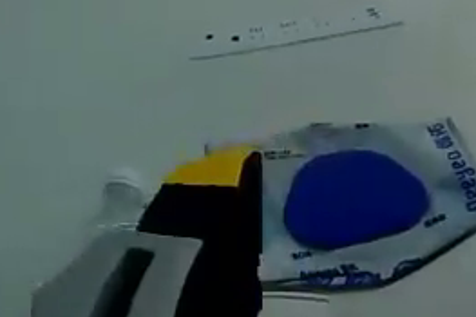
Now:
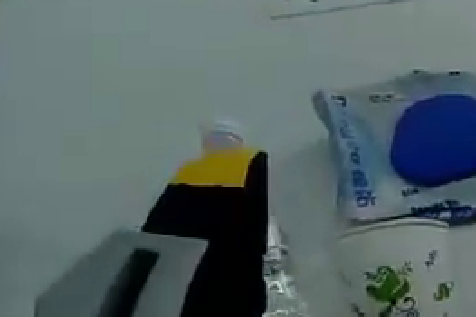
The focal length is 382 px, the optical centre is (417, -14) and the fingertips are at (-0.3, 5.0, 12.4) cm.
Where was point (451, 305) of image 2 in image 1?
out of view
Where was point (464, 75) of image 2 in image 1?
[373, 127]
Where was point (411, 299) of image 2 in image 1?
out of view
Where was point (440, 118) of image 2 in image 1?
[342, 176]
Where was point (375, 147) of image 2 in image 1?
[269, 205]
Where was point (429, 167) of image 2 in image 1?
[325, 229]
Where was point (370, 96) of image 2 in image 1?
[265, 152]
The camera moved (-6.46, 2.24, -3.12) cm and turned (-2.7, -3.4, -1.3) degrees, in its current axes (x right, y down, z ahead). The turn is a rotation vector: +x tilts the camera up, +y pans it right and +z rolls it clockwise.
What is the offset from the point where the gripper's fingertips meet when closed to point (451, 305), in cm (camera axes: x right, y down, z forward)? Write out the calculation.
In image 1: out of view, so can't triangulate
Estimated depth ≈ 15.5 cm
Right of the camera ≈ 1.9 cm
Down from the camera ≈ 17.5 cm
Offset = (right, down, depth) - fingertips = (1.9, 17.5, 15.5) - (-0.3, 5.0, 12.4) = (2.2, 12.5, 3.1) cm
Would closing now pinch that exact spot? no
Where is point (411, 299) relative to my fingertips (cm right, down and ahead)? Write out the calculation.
In image 1: out of view, so can't triangulate
Estimated depth ≈ 14.8 cm
Right of the camera ≈ -0.3 cm
Down from the camera ≈ 16.2 cm
Offset = (right, down, depth) - fingertips = (-0.3, 16.2, 14.8) - (-0.3, 5.0, 12.4) = (0.0, 11.2, 2.4) cm
Would closing now pinch that exact spot? no
